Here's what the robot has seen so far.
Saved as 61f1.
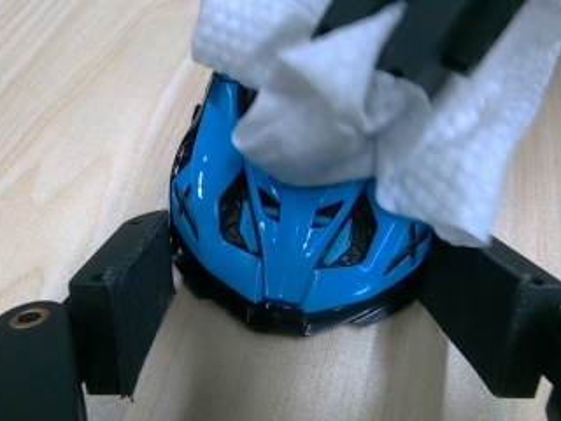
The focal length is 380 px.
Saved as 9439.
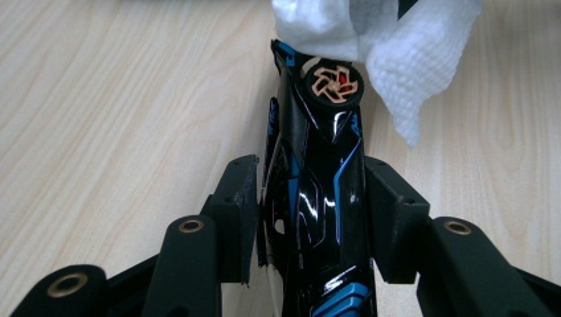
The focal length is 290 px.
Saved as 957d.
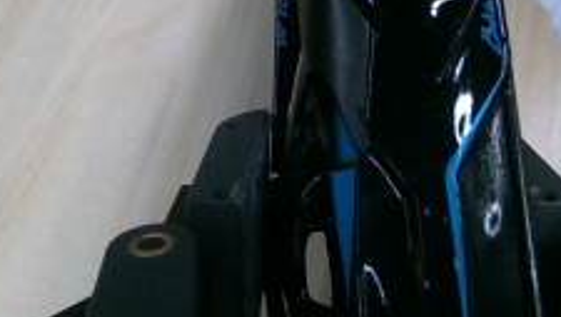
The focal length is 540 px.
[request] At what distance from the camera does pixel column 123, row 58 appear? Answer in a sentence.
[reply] From the lens, pixel column 123, row 58 is about 16 cm away.
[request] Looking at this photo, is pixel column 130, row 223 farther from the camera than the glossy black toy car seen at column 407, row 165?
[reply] yep
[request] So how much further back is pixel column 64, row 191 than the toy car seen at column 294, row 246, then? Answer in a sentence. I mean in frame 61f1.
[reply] Measured from the camera, pixel column 64, row 191 sits behind the toy car seen at column 294, row 246 by 4 cm.
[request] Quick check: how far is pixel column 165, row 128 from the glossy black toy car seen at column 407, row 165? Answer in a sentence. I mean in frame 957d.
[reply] The straight-line distance between pixel column 165, row 128 and the glossy black toy car seen at column 407, row 165 is 10 cm.
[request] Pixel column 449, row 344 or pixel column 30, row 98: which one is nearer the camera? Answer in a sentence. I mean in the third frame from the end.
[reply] For pixel column 449, row 344 versus pixel column 30, row 98, closer to the camera is pixel column 449, row 344.
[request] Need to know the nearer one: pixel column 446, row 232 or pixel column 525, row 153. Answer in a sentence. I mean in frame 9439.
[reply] Of pixel column 525, row 153 and pixel column 446, row 232, the one nearer the lens is pixel column 446, row 232.
